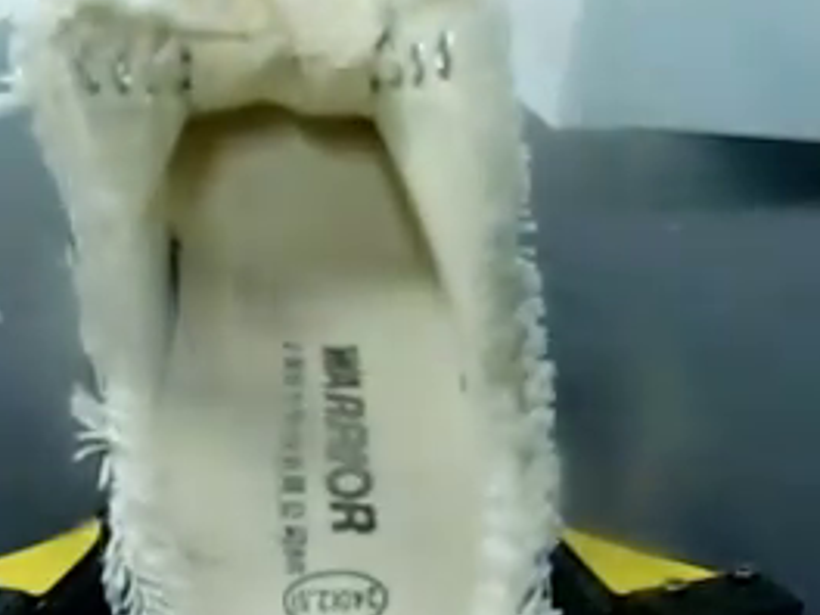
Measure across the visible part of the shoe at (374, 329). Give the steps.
Actual size ~ 7.2 cm
Endpoints: (96, 371), (542, 304)
Apparent size = sqrt((542 - 96)**2 + (371 - 304)**2) = 451 px
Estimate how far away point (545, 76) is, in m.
0.32
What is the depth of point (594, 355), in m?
0.19
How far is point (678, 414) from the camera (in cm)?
16.7
